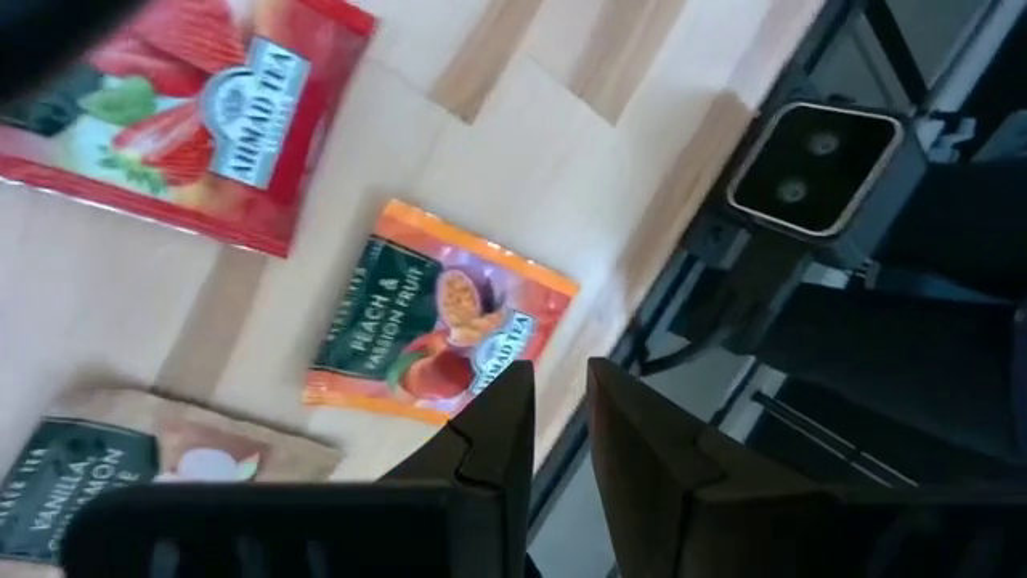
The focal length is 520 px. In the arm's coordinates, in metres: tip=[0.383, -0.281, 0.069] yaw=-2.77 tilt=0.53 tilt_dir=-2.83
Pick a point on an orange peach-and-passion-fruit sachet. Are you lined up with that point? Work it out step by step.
Orange peach-and-passion-fruit sachet: pixel (440, 310)
Where the gripper would land: (443, 289)
Error right in the picture ≈ -0.002 m
Error up in the picture ≈ -0.007 m
Picture right, in the arm's axes = (cos(yaw), sin(yaw)) = (cos(-2.77), sin(-2.77)) = (-0.932, -0.363)
Picture up, in the arm's axes = (-sin(yaw), cos(yaw)) = (0.363, -0.932)
Move = error right × picture right + error up × picture up = -0.002 × (-0.932, -0.363) + (-0.007) × (0.363, -0.932) = (-0.001, 0.007) m
New position = tip + move = (0.383, -0.281) + (-0.001, 0.007) = (0.382, -0.274) m
Length of the move = √((-0.001)² + 0.007²) = 0.007 m
Lined up (within 0.02 m)? 0.007 < 0.02, so yes
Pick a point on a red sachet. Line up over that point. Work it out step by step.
Red sachet: pixel (191, 111)
Where the gripper would land: (443, 289)
Error right in the picture ≈ -0.057 m
Error up in the picture ≈ 0.054 m
Picture right, in the arm's axes = (cos(yaw), sin(yaw)) = (cos(-2.77), sin(-2.77)) = (-0.932, -0.363)
Picture up, in the arm's axes = (-sin(yaw), cos(yaw)) = (0.363, -0.932)
Move = error right × picture right + error up × picture up = -0.057 × (-0.932, -0.363) + 0.054 × (0.363, -0.932) = (0.073, -0.030) m
New position = tip + move = (0.383, -0.281) + (0.073, -0.030) = (0.456, -0.311) m
Length of the move = √(0.073² + (-0.030)²) = 0.079 m
Lined up before the move (within 0.02 m)? 0.079 ≥ 0.02, so no
